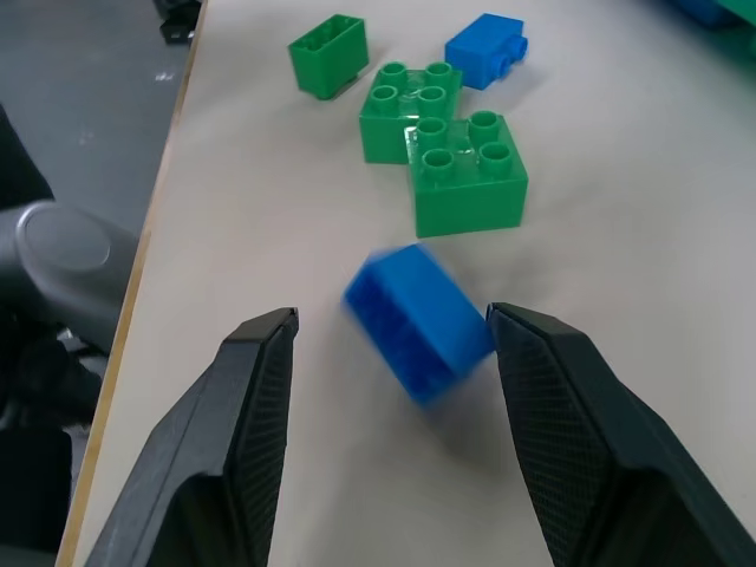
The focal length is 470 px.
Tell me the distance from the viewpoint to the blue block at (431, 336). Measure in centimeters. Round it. About 10 centimeters
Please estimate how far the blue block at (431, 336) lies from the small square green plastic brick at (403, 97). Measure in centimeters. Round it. About 10 centimeters
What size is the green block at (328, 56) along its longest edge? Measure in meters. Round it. About 0.04 meters
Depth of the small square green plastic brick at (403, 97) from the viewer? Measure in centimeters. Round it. About 17 centimeters
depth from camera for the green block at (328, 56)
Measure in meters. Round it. About 0.19 meters
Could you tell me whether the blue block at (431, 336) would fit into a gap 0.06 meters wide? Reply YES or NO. YES
